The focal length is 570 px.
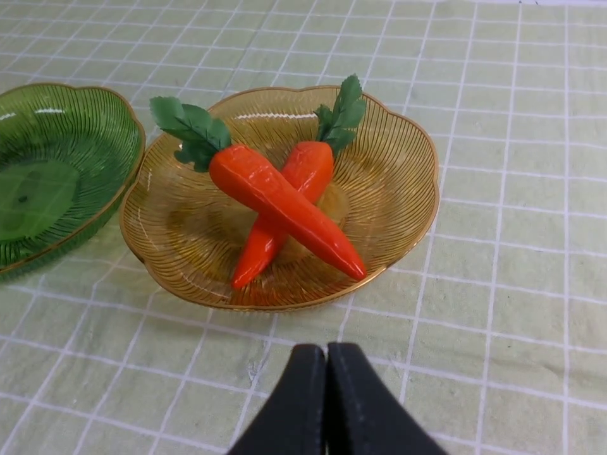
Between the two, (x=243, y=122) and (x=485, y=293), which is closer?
(x=485, y=293)

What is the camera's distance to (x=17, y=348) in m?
0.427

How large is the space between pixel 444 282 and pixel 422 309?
2.9 centimetres

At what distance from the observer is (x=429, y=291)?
0.416 metres

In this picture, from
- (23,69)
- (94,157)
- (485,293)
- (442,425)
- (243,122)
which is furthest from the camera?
(23,69)

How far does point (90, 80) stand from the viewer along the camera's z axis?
66.3 cm

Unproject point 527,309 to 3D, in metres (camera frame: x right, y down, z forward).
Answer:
(0.155, 0.057, 0.396)

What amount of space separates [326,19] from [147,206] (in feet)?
1.153

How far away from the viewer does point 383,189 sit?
1.587 feet

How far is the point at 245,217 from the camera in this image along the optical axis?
486mm

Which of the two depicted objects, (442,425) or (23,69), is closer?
(442,425)

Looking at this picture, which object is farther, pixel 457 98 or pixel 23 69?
pixel 23 69

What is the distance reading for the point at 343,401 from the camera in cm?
9.0

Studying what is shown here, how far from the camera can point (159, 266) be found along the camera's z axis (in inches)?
16.82

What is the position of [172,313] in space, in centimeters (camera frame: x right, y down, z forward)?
(-9.8, 6.5, 42.9)

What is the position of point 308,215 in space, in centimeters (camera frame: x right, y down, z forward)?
(0.4, -0.8, 41.6)

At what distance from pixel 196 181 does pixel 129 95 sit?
0.614 feet

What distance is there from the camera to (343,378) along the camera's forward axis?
97 millimetres

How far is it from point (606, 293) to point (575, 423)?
0.102 meters

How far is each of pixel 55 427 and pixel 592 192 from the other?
43.3 centimetres

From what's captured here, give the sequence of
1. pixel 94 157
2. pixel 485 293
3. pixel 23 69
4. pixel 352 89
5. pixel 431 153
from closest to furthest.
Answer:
pixel 485 293 < pixel 431 153 < pixel 352 89 < pixel 94 157 < pixel 23 69

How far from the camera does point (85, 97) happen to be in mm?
585

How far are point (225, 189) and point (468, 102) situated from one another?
0.264m
